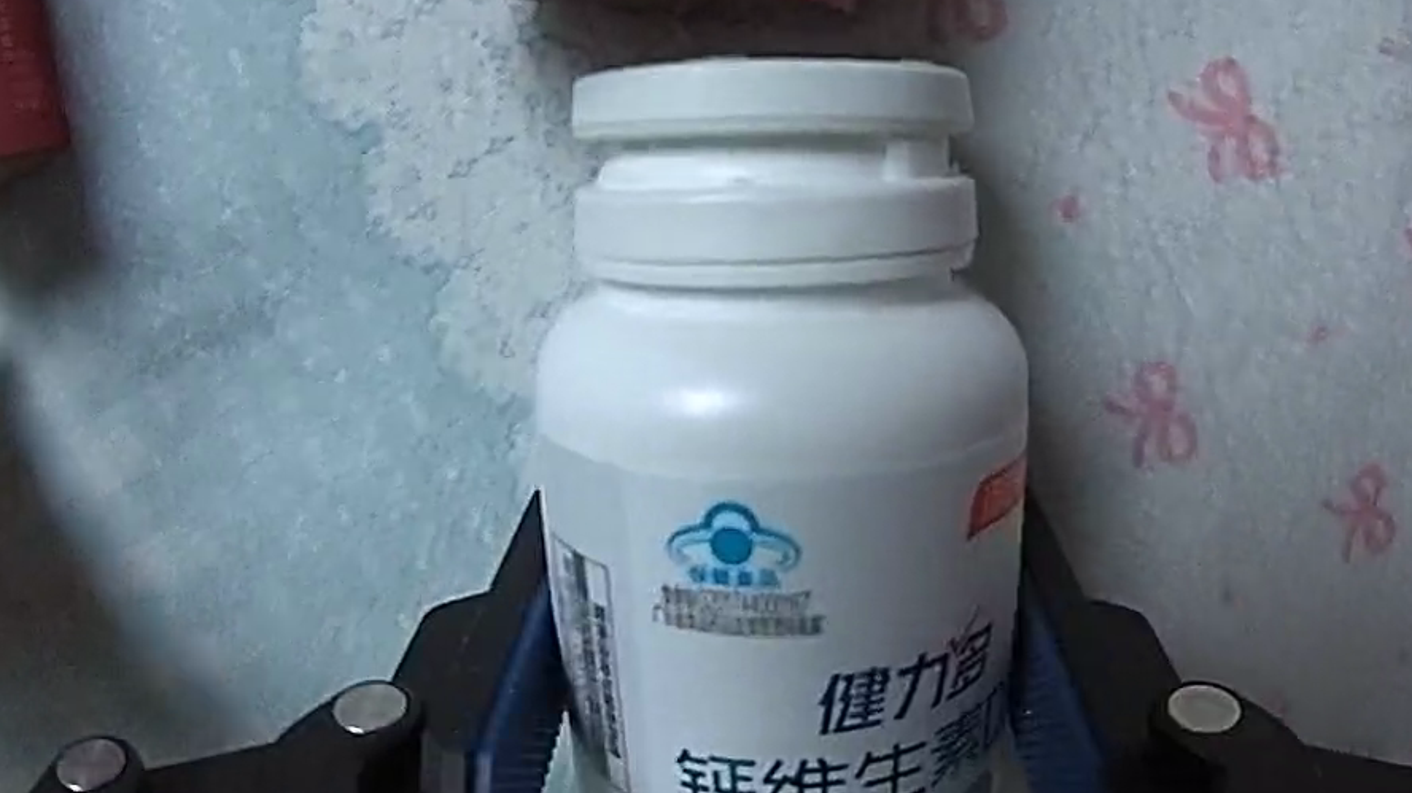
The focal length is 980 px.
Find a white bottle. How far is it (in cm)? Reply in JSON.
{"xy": [779, 418], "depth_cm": 7.7}
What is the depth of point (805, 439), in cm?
7.7
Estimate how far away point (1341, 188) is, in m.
0.112
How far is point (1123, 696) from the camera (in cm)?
7.9
